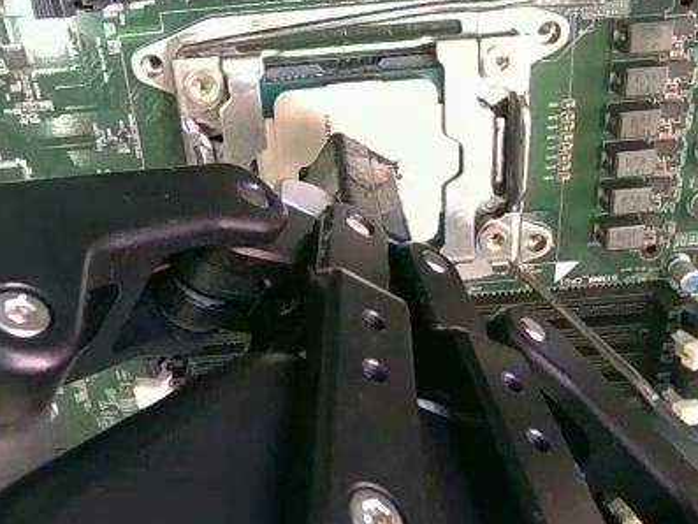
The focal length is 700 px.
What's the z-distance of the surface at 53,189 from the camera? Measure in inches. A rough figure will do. ~3in.
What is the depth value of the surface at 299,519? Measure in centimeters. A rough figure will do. ~6cm.
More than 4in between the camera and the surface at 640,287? Yes.
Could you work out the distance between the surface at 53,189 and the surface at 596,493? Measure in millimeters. ~88mm.
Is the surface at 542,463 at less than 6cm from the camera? No.
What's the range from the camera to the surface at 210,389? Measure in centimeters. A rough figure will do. ~8cm.
